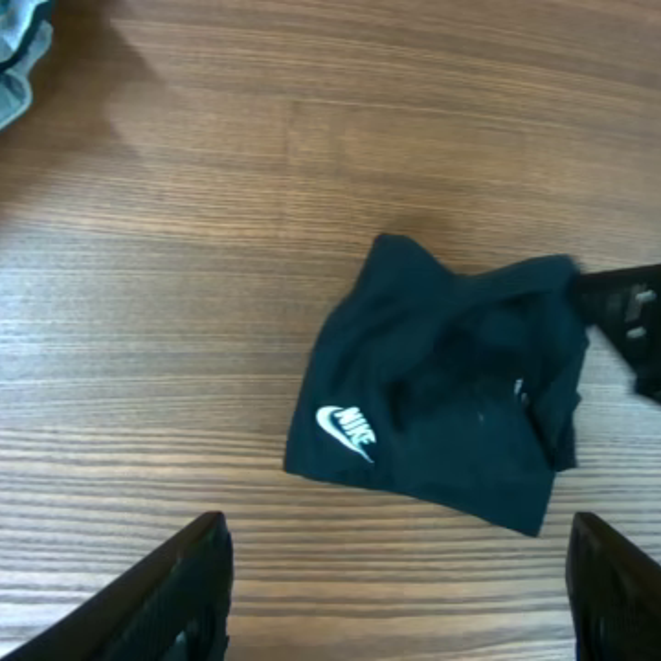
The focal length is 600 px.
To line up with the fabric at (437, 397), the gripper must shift right.
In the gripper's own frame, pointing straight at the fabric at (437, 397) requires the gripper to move down.
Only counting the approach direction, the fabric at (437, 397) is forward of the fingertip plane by 0.260 meters.
